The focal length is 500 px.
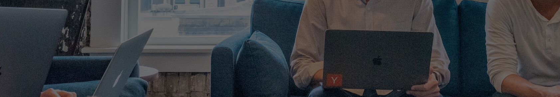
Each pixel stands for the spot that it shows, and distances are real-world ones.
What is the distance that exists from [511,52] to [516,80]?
14 centimetres

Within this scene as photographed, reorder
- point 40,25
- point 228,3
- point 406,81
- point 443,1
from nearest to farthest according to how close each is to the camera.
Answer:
point 40,25 → point 406,81 → point 443,1 → point 228,3

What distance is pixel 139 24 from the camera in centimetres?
264

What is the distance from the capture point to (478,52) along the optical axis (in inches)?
78.8

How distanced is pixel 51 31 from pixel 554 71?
1.50 m

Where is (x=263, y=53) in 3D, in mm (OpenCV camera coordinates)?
(-51, 15, 1531)

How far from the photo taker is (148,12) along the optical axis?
2.64 m

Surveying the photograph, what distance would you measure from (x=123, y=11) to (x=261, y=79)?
4.32 ft

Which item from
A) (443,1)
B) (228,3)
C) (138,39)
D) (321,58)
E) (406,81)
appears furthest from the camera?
(228,3)

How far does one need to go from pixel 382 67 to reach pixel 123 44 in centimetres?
64

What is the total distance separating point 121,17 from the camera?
2539 millimetres

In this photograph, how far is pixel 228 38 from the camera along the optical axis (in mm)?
1712

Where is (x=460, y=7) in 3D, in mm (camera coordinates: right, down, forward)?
(749, -170, 2112)

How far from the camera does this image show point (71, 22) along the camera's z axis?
244cm

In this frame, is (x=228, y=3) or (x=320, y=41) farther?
(x=228, y=3)

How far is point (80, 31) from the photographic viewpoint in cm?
238

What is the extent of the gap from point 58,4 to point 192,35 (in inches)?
26.3

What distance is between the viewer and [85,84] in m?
1.55

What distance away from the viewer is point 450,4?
207 cm

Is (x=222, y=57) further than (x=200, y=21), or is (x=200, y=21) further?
(x=200, y=21)

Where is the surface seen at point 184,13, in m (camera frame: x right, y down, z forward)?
(-0.50, -0.19, 2.64)

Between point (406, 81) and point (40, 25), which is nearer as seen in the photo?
point (40, 25)

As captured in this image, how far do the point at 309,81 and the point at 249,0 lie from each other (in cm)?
120
